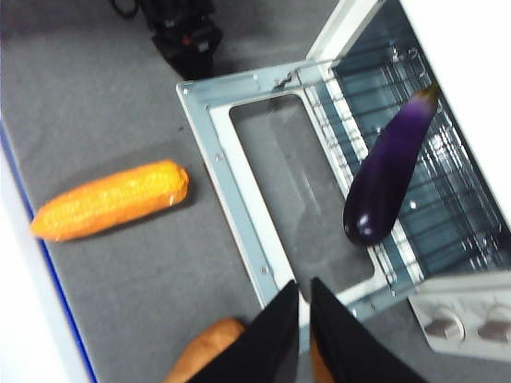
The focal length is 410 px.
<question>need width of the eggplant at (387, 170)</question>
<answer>5 centimetres</answer>
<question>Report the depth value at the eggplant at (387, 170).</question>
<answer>38 centimetres</answer>
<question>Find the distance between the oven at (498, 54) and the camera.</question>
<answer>34 centimetres</answer>
